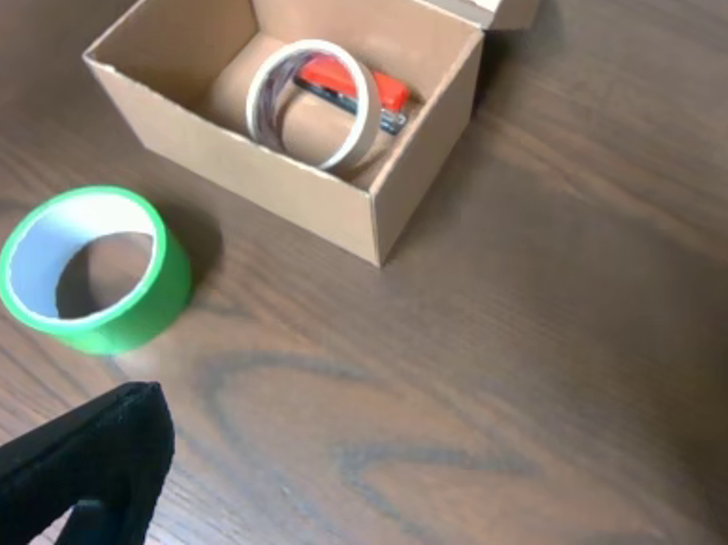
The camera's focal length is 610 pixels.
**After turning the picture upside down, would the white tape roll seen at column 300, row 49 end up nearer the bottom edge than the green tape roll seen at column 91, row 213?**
yes

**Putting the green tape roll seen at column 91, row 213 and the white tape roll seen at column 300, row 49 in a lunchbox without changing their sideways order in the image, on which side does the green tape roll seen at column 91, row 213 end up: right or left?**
left

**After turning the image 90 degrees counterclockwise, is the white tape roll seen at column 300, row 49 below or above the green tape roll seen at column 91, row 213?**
above

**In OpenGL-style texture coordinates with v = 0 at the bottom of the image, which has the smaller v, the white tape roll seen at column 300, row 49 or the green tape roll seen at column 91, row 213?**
the green tape roll

